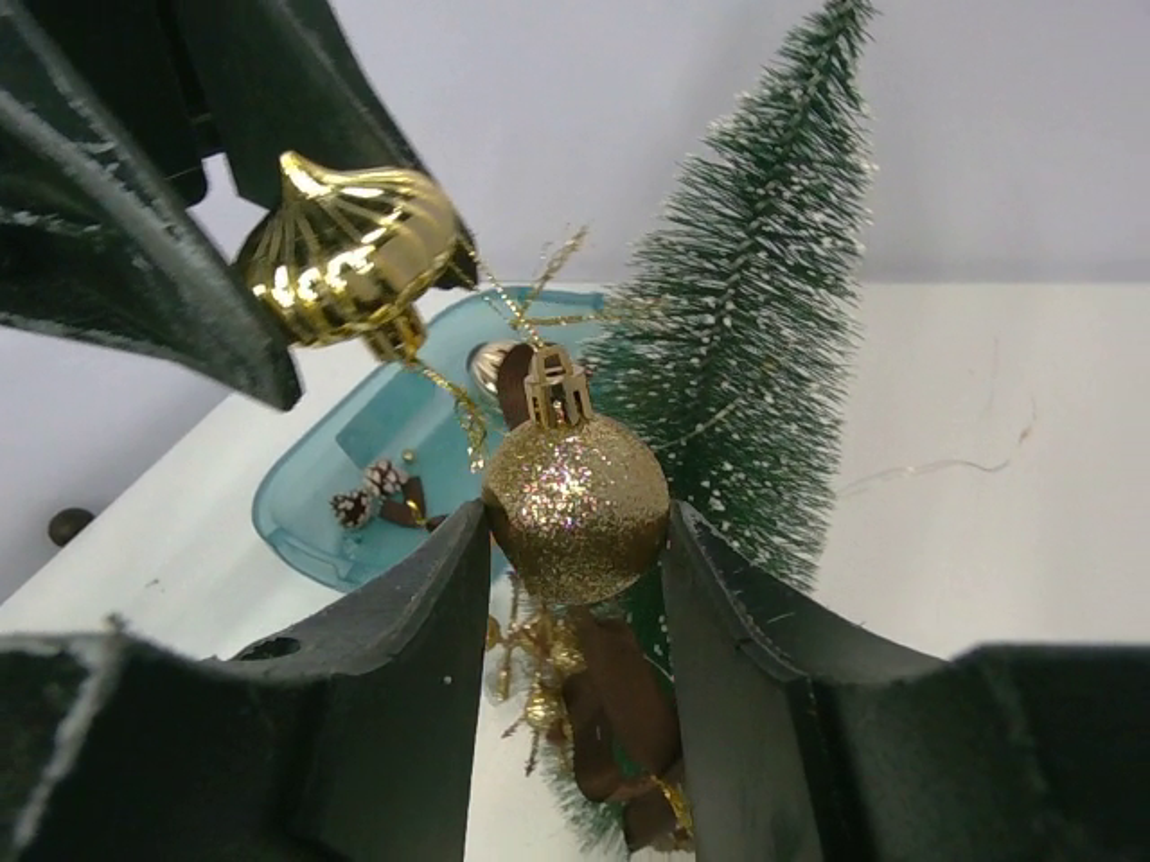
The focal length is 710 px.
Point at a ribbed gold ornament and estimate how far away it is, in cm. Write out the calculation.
Position in the image: (353, 246)
Endpoints: (315, 344), (377, 169)
Span in the image = √((377 - 315)² + (344 - 169)²) = 186 px
Physical span ≈ 3.1 cm
Distance from the camera = focal length · physical span / span in the image = 710 · 3.1 / 186 = 11.8 cm
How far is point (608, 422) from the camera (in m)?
0.135
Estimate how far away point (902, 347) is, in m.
0.645
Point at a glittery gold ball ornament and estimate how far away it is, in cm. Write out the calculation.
Position in the image: (577, 498)
Endpoints: (511, 431), (636, 576)
Span in the image = √((636 - 511)² + (576 - 431)²) = 191 px
Physical span ≈ 3.6 cm
Distance from the camera = focal length · physical span / span in the image = 710 · 3.6 / 191 = 13.4 cm
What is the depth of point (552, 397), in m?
0.132
